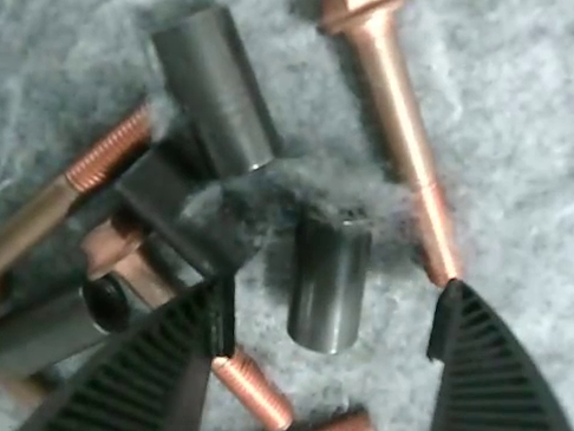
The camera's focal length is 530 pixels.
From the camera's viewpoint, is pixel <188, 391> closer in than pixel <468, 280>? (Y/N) Y
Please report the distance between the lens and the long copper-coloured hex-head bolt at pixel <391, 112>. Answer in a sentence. From where the picture was taken, the long copper-coloured hex-head bolt at pixel <391, 112> is about 11.5 cm away.
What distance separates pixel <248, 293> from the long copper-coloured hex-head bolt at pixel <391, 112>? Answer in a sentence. Measured point to point, pixel <248, 293> and the long copper-coloured hex-head bolt at pixel <391, 112> are 6.0 cm apart.
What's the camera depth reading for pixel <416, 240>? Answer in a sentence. From where the picture was taken, pixel <416, 240> is about 13.2 cm away.
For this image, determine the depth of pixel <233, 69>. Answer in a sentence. The depth of pixel <233, 69> is 11.0 cm.
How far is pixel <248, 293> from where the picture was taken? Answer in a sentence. The distance from the camera to pixel <248, 293> is 14.1 cm.
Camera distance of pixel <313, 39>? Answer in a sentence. Pixel <313, 39> has a depth from the camera of 11.8 cm.
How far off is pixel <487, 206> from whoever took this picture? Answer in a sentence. Measured from the camera, pixel <487, 206> is 12.7 cm away.
